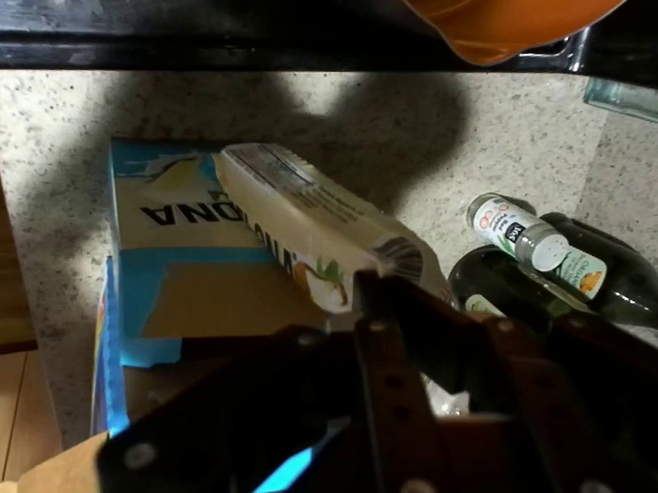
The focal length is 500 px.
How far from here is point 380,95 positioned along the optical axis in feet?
1.52

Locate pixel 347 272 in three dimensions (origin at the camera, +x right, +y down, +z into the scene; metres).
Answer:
(0.007, 0.010, 0.191)

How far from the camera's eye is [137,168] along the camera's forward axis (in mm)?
326

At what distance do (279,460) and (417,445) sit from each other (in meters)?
0.05

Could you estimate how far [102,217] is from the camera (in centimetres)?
41.6

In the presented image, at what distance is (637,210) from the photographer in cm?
57.0

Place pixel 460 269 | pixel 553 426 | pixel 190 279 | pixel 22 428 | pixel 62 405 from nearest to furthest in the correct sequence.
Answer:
pixel 553 426 < pixel 190 279 < pixel 62 405 < pixel 460 269 < pixel 22 428

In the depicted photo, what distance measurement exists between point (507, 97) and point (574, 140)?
12.0 cm

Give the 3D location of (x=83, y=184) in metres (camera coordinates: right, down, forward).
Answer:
(-0.201, -0.051, 0.397)

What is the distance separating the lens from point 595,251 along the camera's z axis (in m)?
0.56

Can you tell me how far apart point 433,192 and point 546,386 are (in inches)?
17.85

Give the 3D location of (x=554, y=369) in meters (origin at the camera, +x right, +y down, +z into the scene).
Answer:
(0.045, 0.025, 0.104)

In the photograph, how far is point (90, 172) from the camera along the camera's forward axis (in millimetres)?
395

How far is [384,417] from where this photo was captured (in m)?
0.09

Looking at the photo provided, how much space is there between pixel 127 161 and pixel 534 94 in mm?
409

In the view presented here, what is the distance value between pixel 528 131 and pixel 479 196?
8.2cm

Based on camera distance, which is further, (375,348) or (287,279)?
(287,279)

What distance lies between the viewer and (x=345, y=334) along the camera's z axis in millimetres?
127

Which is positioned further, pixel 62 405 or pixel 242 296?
pixel 62 405

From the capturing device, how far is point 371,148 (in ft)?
1.59

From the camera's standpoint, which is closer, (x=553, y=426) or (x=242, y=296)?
(x=553, y=426)

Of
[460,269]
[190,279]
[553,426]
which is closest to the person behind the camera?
[553,426]

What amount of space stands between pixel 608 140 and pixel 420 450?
0.61m
